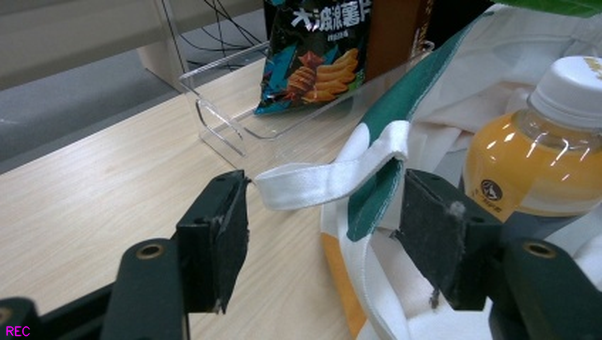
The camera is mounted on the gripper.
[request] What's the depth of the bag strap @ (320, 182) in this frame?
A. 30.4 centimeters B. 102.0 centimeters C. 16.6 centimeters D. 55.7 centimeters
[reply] C
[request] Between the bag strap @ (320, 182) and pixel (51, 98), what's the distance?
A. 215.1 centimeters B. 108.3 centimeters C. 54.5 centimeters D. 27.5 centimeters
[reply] A
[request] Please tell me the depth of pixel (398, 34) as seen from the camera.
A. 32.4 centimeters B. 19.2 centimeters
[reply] A
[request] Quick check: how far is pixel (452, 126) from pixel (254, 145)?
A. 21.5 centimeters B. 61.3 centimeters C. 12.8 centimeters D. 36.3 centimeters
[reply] A
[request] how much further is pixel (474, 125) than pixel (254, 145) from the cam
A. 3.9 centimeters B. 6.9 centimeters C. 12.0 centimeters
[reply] B
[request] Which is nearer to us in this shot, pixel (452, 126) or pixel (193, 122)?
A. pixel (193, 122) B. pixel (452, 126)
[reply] B
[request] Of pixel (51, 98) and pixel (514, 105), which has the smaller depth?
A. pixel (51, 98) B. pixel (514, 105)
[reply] B
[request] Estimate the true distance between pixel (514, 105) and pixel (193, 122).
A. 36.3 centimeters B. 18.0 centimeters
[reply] A
